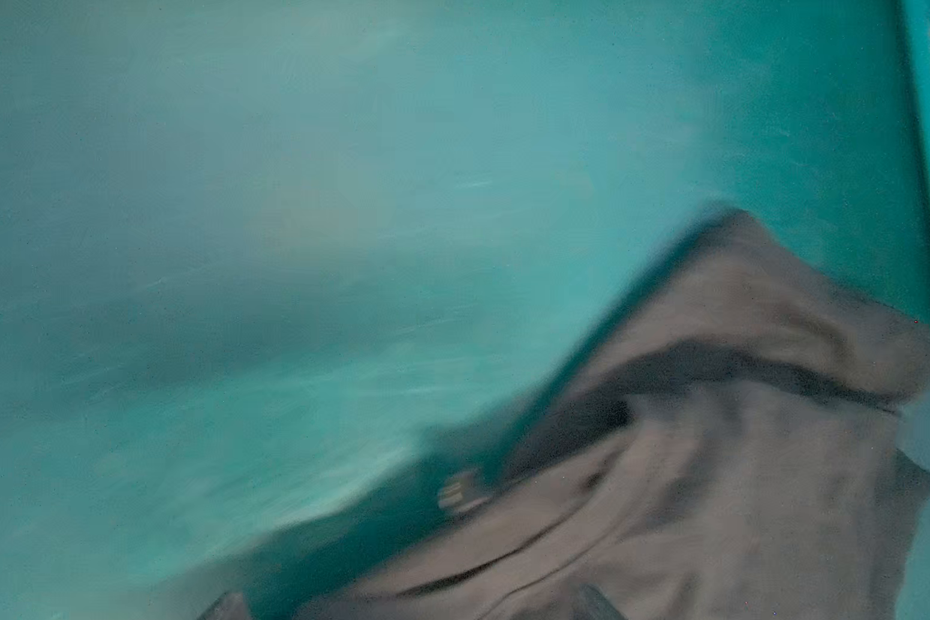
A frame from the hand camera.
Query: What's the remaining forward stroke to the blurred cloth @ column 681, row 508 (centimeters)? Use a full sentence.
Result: The axial distance from the jaws to the blurred cloth @ column 681, row 508 is 7.9 centimeters.
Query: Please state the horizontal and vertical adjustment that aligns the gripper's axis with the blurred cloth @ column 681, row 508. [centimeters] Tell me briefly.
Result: The gripper should go 13.3 centimeters right and 6.2 centimeters down.
